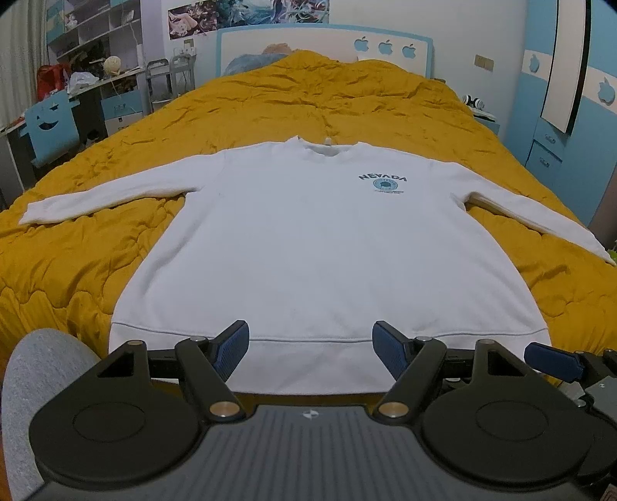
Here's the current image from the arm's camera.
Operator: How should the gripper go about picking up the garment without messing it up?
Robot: Pinch the fabric gently at two points along the bottom hem and lift slowly so it stays flat.
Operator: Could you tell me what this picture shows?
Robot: A white long-sleeved top is spread out on a mustard-yellow quilted bed in a bedroom with blue and white furniture, with robot grippers in the foreground.
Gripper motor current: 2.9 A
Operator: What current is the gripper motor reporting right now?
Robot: 2.9 A
Operator: How far is it from the bed at 347,104 over to the headboard at 385,42?
Robot: about 97.3 centimetres
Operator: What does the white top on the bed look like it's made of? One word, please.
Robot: Fabric
